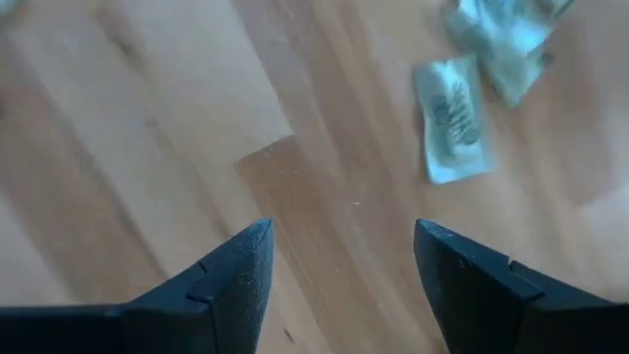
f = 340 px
The range from the camera to the surface at <347, 42> is 16.3cm.
The camera's distance to the surface at <561, 9> comes out to 17.5cm.
Looking through the camera, the surface at <548, 77> is about 18.1cm away.
Straight-line distance, the surface at <347, 42> to the surface at <342, 138>: 4.7cm.
From the lens, the surface at <249, 161> is about 16.5cm away.
